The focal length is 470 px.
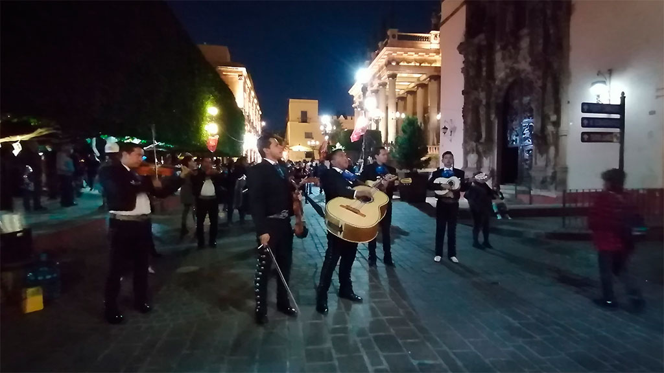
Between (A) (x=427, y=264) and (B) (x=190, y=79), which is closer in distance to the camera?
(A) (x=427, y=264)

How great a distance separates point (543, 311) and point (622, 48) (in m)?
13.0

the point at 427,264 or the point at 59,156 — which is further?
the point at 59,156

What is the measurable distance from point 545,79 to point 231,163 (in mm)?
12051

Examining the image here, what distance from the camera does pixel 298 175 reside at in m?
7.16

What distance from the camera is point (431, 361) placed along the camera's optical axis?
407 cm

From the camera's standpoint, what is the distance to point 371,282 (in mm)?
6672

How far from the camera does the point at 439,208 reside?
25.5ft

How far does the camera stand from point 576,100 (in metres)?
16.8

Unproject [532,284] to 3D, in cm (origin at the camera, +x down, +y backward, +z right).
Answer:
(135, -647, 276)

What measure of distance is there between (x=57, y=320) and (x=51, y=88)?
379 centimetres

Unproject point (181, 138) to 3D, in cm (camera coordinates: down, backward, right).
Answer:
(-182, -1798, -574)

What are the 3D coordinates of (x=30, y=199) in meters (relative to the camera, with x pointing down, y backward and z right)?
(0.32, -12.08, -7.75)

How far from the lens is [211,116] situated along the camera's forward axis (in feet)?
77.4

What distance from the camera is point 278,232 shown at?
497 cm

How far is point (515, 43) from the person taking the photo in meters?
19.7

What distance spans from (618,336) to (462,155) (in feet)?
65.6

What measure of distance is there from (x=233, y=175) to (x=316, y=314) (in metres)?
8.55

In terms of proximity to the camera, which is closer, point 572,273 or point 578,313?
point 578,313

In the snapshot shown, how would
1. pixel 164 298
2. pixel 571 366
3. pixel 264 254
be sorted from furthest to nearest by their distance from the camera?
pixel 164 298 → pixel 264 254 → pixel 571 366

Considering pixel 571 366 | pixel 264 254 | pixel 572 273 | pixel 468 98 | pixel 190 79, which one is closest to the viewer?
pixel 571 366

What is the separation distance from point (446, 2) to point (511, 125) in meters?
9.23

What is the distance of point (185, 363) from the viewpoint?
4.03m
